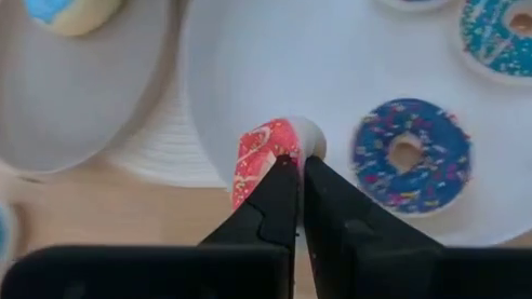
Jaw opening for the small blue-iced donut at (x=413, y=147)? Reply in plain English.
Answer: About 0.043 metres across.
